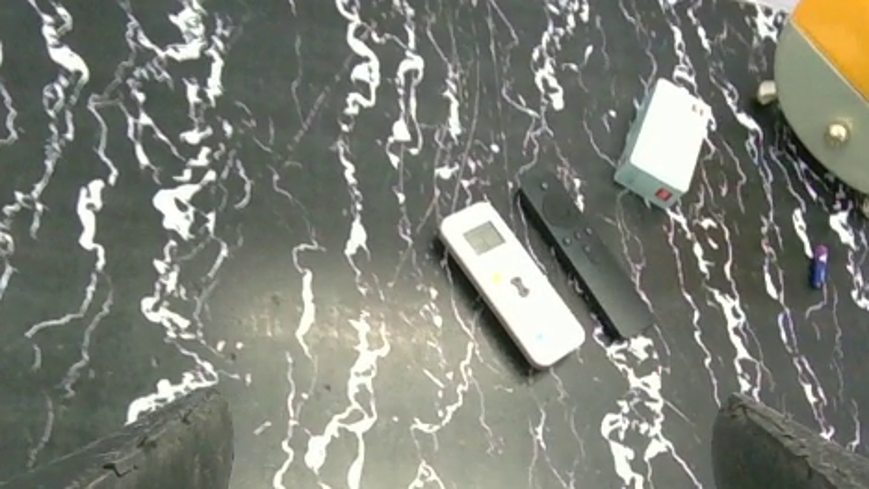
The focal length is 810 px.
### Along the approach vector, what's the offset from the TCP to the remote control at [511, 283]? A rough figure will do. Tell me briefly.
31 cm from the fingertips.

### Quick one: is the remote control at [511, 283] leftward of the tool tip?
Nope

